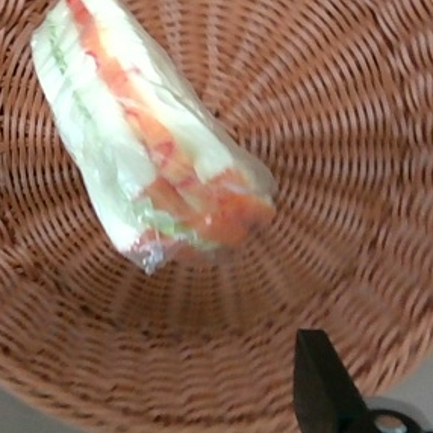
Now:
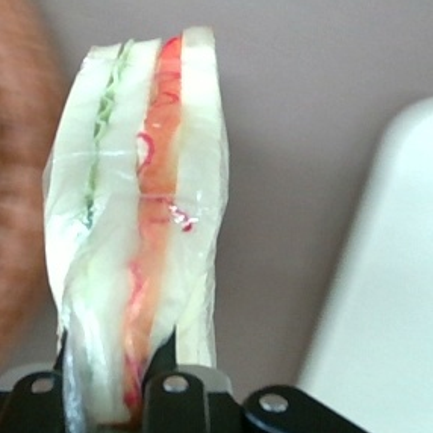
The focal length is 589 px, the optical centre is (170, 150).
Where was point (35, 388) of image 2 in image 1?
on the gripper
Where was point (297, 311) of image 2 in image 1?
out of view
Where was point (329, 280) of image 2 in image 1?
out of view
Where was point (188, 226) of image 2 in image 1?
moved
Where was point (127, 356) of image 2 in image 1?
moved
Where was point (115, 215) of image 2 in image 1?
moved
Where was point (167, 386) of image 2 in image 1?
on the gripper
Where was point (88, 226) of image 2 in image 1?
moved
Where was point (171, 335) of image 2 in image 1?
moved
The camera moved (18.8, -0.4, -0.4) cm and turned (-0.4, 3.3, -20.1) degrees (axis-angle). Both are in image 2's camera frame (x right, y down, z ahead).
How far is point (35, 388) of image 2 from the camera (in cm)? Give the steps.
Match in image 1: it moves with the camera, so can't triangulate
Depth by eye ≈ 11.5 cm
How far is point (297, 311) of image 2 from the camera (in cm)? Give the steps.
Match in image 1: out of view, so can't triangulate
Depth by eye ≈ 32.6 cm
